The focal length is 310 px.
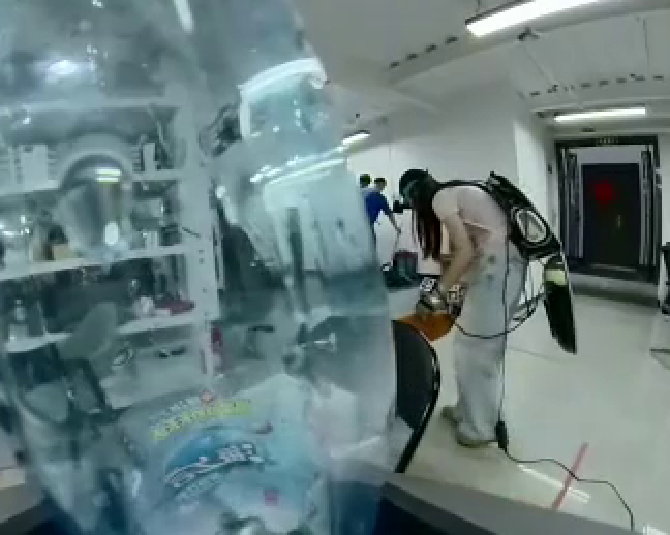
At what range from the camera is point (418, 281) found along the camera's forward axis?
4683 mm

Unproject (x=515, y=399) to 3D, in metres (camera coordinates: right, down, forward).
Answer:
(1.193, 0.777, 1.878)

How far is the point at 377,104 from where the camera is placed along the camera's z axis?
4.63 m

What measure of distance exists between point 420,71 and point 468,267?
2754mm

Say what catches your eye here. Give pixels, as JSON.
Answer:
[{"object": "bottle", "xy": [168, 296]}]

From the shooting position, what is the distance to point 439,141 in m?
4.52

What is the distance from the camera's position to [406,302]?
4.04 metres

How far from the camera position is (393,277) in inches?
186.50

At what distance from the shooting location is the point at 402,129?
16.111ft

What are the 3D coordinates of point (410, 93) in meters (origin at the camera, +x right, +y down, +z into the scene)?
(1.024, -2.166, 3.931)

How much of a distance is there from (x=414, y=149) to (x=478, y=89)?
4.008 ft

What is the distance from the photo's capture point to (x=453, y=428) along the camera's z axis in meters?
1.59

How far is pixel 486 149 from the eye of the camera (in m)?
4.07
